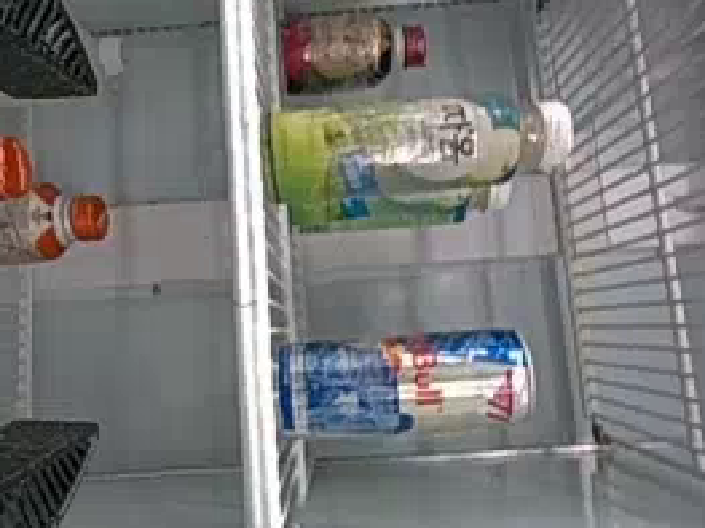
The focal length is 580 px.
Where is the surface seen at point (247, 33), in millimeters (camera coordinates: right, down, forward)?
(-52, -113, 280)

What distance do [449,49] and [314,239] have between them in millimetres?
248

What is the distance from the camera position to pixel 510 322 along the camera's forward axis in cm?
61.7

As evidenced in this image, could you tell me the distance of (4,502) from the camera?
0.13 meters

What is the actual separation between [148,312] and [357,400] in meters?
0.37

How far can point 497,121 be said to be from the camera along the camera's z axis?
33.2cm

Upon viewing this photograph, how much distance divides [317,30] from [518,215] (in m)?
0.28

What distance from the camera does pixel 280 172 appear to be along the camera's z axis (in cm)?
33.0

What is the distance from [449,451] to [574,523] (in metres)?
0.23

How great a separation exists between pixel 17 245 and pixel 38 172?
21.9 cm

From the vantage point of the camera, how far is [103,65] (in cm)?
47.4

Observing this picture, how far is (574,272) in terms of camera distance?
1.960 ft

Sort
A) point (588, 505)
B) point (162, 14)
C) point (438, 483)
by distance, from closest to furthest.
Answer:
point (588, 505), point (438, 483), point (162, 14)

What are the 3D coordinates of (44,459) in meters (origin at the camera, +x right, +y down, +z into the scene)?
(-0.078, 0.049, 0.141)

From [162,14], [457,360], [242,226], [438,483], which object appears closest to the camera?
[242,226]

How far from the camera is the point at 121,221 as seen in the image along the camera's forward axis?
1.985 feet

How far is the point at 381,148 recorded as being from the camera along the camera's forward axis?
1.080 feet

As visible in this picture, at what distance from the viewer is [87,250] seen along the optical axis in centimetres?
60.1

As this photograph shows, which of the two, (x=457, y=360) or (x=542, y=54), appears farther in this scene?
(x=542, y=54)

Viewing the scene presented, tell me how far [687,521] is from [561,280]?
29.8 cm

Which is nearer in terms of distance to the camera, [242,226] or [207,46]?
[242,226]

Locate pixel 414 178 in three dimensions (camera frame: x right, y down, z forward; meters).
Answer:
(0.035, -0.050, 0.339)

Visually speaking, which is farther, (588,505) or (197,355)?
(197,355)
